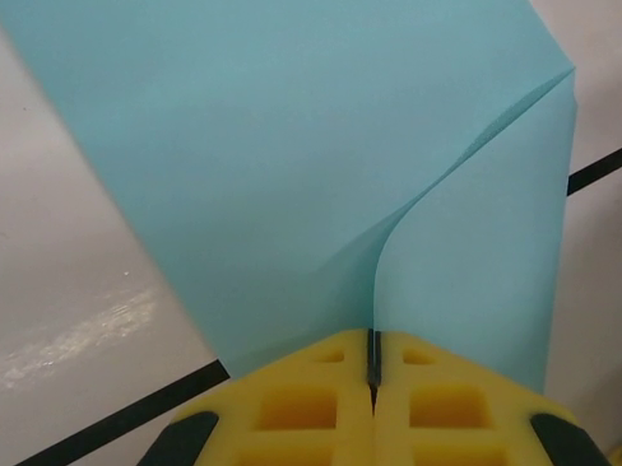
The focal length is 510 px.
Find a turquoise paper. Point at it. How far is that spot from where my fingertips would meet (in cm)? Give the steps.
Where the fingertips would meet: pixel (374, 356), depth ≈ 9.4 cm
Turquoise paper: pixel (279, 93), depth ≈ 9.8 cm
Forward = object depth − fingertip depth = 9.8 − 9.4 = 0.4 cm
Right of the fingertips ≈ -1.8 cm
Down from the fingertips ≈ -5.0 cm
Straight-line distance = √(forward² + right² + down²) = √(0.4² + (-1.8)² + (-5.0)²) = 5.3 cm
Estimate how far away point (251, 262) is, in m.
0.093
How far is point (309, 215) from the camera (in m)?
0.097
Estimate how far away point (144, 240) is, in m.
0.088
